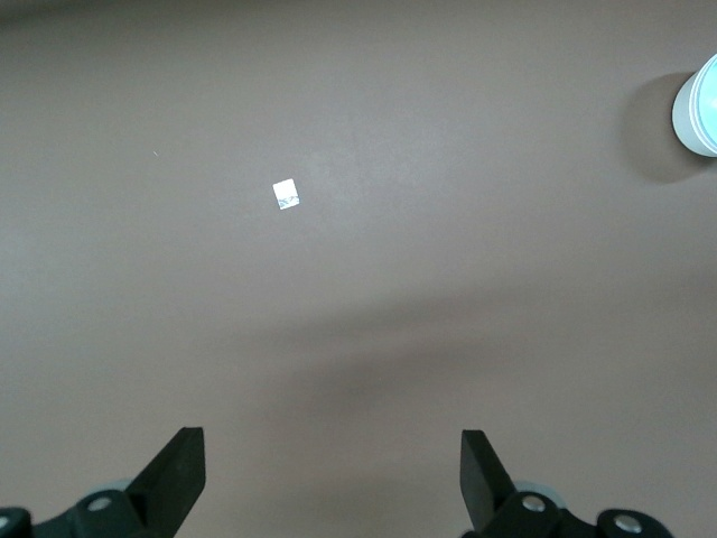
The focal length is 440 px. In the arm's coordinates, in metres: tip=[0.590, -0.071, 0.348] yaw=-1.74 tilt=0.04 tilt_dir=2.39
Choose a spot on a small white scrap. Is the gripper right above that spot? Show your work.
Small white scrap: pixel (287, 196)
Where the gripper would land: (360, 289)
Offset right in the image ≈ -0.083 m
Offset up in the image ≈ 0.112 m
Image right, in the arm's axes = (cos(yaw), sin(yaw)) = (cos(-1.74), sin(-1.74)) = (-0.168, -0.986)
Image up, in the arm's axes = (-sin(yaw), cos(yaw)) = (0.986, -0.168)
Move = offset right × image right + offset up × image up = -0.083 × (-0.168, -0.986) + 0.112 × (0.986, -0.168) = (0.124, 0.063) m
New position = tip + move = (0.590, -0.071) + (0.124, 0.063) = (0.714, -0.008) m
Distance to move = √(0.124² + 0.063²) = 0.139 m
Lined up (within 0.02 m)? 0.139 ≥ 0.02, so no
